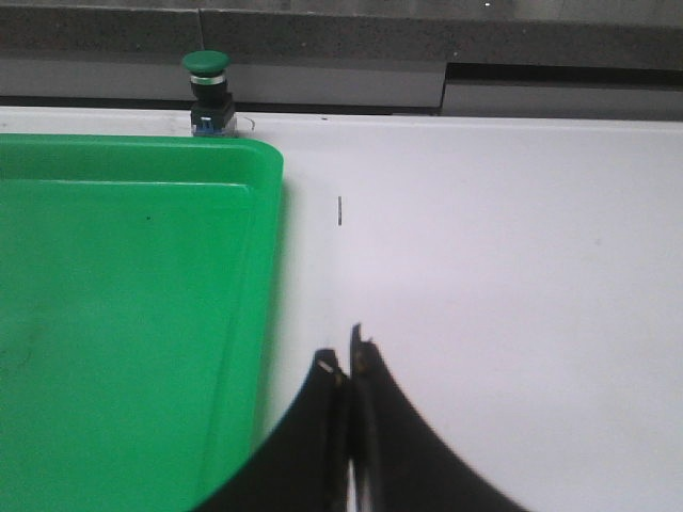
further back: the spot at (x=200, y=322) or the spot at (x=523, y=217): the spot at (x=523, y=217)
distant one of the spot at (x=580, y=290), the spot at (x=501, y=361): the spot at (x=580, y=290)
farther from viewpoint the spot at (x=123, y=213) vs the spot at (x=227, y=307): the spot at (x=123, y=213)
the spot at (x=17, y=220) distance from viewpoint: 0.364 meters
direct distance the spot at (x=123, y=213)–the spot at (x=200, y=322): 0.126 meters
